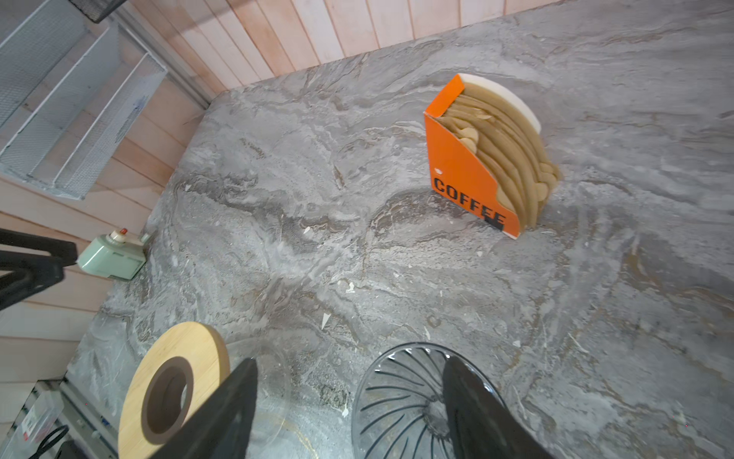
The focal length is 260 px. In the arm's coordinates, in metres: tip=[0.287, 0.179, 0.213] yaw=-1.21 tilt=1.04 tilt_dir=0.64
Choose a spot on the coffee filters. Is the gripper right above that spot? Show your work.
Coffee filters: pixel (505, 146)
Spot straight below the gripper: (434, 374)
Error right in the image ~ 0.104 m
Error up in the image ~ 0.169 m
Image right, in the arm's axes = (cos(yaw), sin(yaw)) = (cos(-1.21), sin(-1.21)) = (0.353, -0.936)
Image up, in the arm's axes = (-sin(yaw), cos(yaw)) = (0.936, 0.353)
Move = error right * image right + error up * image up = 0.104 * (0.353, -0.936) + 0.169 * (0.936, 0.353) = (0.195, -0.038) m
New position = tip + move = (0.287, 0.179) + (0.195, -0.038) = (0.482, 0.141) m
Distance to move = sqrt(0.195**2 + (-0.038)**2) = 0.199 m
Lined up (within 0.02 m)? 0.199 >= 0.02, so no
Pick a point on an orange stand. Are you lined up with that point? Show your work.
Orange stand: pixel (461, 170)
Spot straight below the gripper: (434, 374)
Error right in the image ~ 0.065 m
Error up in the image ~ 0.166 m
Image right, in the arm's axes = (cos(yaw), sin(yaw)) = (cos(-1.21), sin(-1.21)) = (0.353, -0.936)
Image up, in the arm's axes = (-sin(yaw), cos(yaw)) = (0.936, 0.353)
Move = error right * image right + error up * image up = 0.065 * (0.353, -0.936) + 0.166 * (0.936, 0.353) = (0.178, -0.002) m
New position = tip + move = (0.287, 0.179) + (0.178, -0.002) = (0.465, 0.177) m
Distance to move = sqrt(0.178**2 + (-0.002)**2) = 0.178 m
Lined up (within 0.02 m)? 0.178 >= 0.02, so no
